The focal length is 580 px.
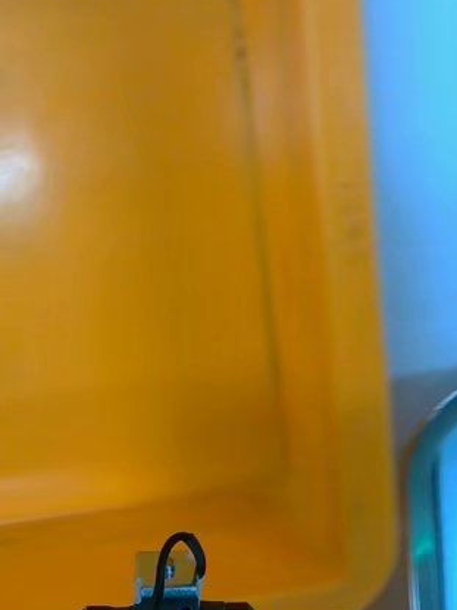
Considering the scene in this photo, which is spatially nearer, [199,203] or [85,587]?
[85,587]

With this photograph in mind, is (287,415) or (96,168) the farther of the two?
(287,415)

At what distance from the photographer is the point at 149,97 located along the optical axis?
0.217 m

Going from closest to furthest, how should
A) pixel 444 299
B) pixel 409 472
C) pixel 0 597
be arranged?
pixel 0 597
pixel 409 472
pixel 444 299

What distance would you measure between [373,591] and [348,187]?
0.429ft

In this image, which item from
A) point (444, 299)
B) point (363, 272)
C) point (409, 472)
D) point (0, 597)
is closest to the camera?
point (363, 272)

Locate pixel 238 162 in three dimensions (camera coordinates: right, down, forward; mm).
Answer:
(3, -54, 225)

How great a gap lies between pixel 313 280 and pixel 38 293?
4.30 inches

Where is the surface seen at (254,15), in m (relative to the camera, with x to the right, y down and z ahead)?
(0.009, -0.100, 0.210)

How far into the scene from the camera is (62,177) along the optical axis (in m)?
0.217

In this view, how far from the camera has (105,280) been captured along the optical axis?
0.740 feet

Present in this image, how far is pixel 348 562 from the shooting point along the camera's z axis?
0.187m

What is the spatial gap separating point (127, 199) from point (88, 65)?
0.161ft

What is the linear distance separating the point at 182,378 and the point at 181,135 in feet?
0.311

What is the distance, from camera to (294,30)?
16.3cm

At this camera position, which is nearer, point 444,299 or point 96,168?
point 96,168

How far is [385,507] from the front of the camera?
0.184m

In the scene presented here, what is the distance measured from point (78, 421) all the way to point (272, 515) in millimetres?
89

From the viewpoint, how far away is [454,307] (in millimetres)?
248

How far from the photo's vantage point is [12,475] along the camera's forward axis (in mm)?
233

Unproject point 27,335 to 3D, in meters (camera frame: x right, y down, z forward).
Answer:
(-0.081, 0.012, 0.225)

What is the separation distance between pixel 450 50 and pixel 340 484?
0.542 ft

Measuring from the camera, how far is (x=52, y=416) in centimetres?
23.2
